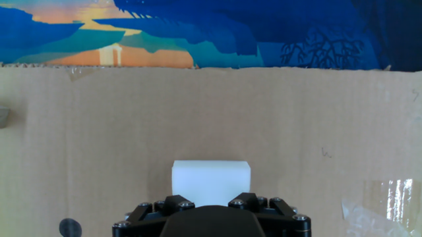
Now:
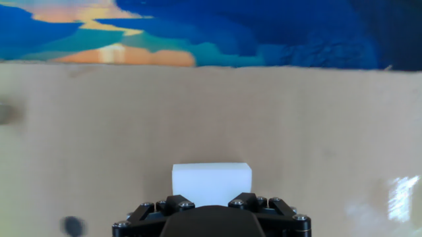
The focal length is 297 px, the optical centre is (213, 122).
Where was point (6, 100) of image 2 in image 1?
[7, 103]
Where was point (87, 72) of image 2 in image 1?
[85, 75]
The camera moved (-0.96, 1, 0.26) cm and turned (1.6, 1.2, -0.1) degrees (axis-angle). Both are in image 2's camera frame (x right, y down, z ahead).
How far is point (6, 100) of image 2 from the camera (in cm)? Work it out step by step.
Same point in image 1: (7, 103)
Lens distortion: small
With the camera's turn undone = (7, 103) rotated by (-1.6, -1.2, 0.1) degrees = (-2, 111)
Disparity in y = 111 - 100 = 11 px
Pixels from centre = 111 - 122 = -11 px
Depth = (focal length * move down - pixels from centre * move ahead) / disparity = (297 * 1 - (-11) * 0.26) / 11 = (297 - (-2.86)) / 11 = 299.86 / 11 = 27.3 cm
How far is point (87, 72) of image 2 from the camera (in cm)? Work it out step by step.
Same point in image 1: (85, 75)
Lens distortion: small
With the camera's turn undone = (85, 75) rotated by (-1.6, -1.2, 0.1) degrees = (78, 83)
Disparity in y = 83 - 72 = 11 px
Pixels from centre = 83 - 122 = -39 px
Depth = (focal length * move down - pixels from centre * move ahead) / disparity = (297 * 1 - (-39) * 0.26) / 11 = (297 - (-10.14)) / 11 = 307.14 / 11 = 27.9 cm
